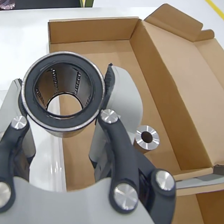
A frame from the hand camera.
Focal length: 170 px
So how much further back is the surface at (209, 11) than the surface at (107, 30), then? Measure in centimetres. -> The gap is 133.9 centimetres.
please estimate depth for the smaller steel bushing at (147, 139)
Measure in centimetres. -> Somewhere near 29.4 centimetres.
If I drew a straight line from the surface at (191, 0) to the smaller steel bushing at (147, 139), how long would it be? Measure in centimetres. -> Around 203.6 centimetres.
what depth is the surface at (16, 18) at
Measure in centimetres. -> Looks like 37.7 centimetres.
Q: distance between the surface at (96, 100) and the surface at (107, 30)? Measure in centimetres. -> The distance is about 33.0 centimetres.
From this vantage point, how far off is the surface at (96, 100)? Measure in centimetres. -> Around 10.5 centimetres.
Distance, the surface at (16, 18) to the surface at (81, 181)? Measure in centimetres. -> Close to 42.2 centimetres.
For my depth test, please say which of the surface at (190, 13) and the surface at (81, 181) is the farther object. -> The surface at (190, 13) is deeper.
